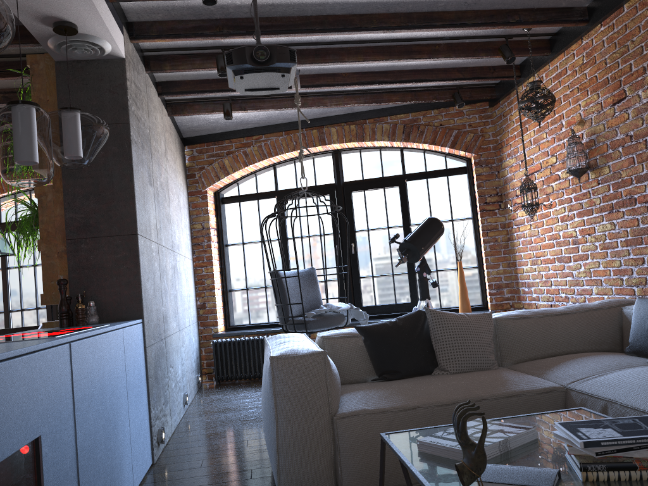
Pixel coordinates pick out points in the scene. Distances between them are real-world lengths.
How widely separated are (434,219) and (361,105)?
1307 mm

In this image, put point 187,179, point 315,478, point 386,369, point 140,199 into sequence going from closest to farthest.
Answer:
point 315,478 < point 386,369 < point 140,199 < point 187,179

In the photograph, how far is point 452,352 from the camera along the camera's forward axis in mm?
3032

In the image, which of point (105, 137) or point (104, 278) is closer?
point (105, 137)

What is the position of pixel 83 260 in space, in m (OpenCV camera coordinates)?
(-1.40, 0.08, 3.27)

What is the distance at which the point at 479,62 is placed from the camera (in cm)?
488

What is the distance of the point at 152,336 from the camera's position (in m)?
3.50

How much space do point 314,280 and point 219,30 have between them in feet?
7.03

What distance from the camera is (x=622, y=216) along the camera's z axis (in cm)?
387

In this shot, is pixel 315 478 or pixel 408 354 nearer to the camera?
pixel 315 478

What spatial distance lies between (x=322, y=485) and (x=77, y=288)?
182 cm

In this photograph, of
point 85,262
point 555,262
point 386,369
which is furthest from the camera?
point 555,262

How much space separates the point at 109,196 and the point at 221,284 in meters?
3.16

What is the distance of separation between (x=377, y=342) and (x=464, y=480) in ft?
5.92

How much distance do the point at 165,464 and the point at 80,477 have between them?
50.9 inches

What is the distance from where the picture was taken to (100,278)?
3.27 meters

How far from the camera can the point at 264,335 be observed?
238 inches

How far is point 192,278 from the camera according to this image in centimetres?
600

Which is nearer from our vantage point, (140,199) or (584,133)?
(140,199)

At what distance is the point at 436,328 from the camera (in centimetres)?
309

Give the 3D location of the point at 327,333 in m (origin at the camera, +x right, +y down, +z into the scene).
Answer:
(0.02, 0.52, 3.37)

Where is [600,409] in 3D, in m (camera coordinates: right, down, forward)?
(1.16, 0.68, 2.35)

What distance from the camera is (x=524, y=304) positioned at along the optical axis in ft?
17.7
